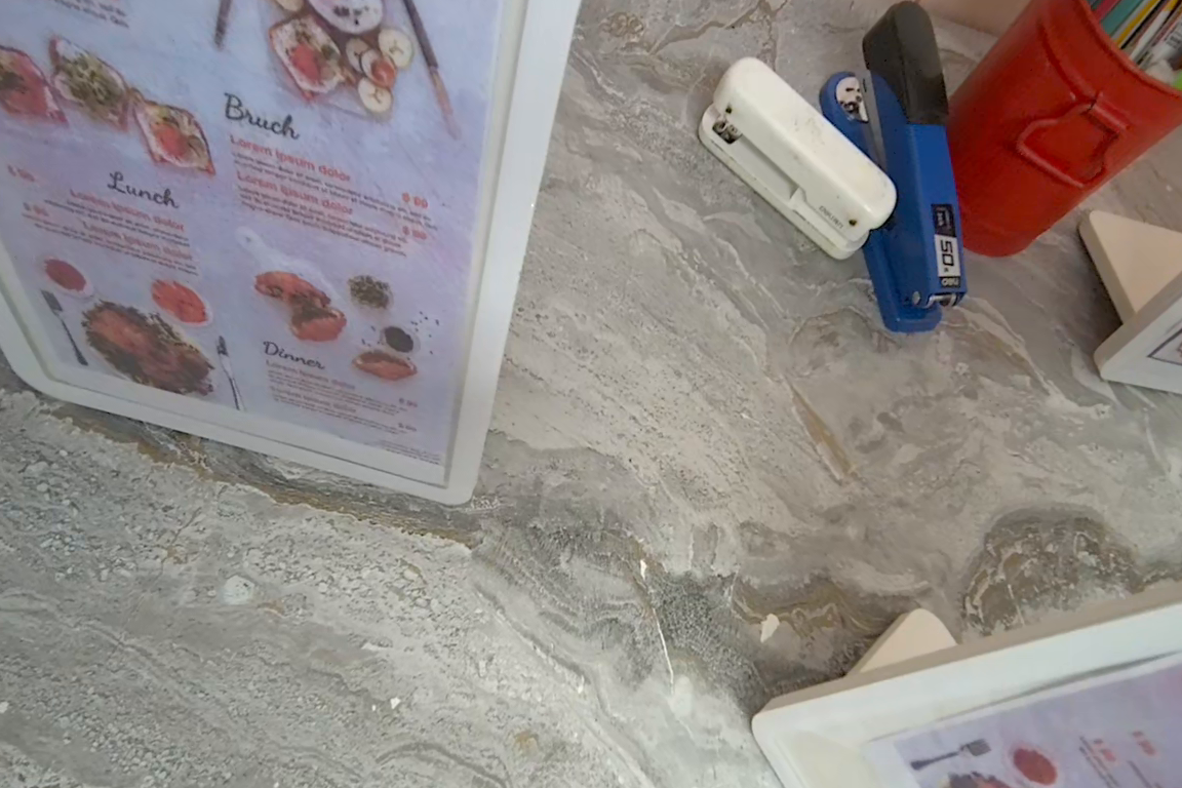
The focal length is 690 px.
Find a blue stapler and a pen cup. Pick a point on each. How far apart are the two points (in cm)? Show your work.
Blue stapler: at (885, 112), depth: about 35.3 cm
Pen cup: at (1057, 112), depth: about 31.4 cm
Gap in the image plane: about 6.6 cm
Depth gap = 35.3 - 31.4 = 3.9 cm
Straight-line distance = sqrt(gap in the image plane^2 + depth gap^2) = sqrt(6.6^2 + 3.9^2) = 7.7 cm
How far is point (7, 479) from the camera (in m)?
0.246
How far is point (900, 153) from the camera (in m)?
0.345
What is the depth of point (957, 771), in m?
0.212
